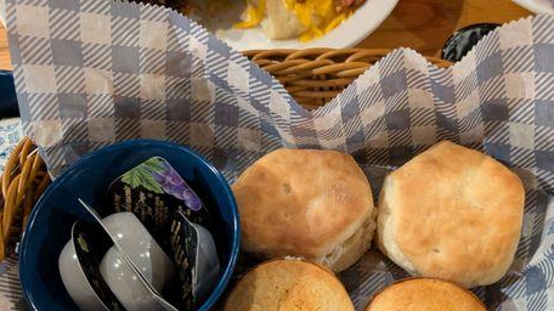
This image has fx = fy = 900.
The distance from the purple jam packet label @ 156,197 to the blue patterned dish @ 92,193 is 37 mm.
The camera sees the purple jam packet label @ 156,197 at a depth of 438 mm.
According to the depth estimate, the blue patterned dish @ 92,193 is 452 mm from the camera.
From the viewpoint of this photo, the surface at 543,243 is 455 mm away.
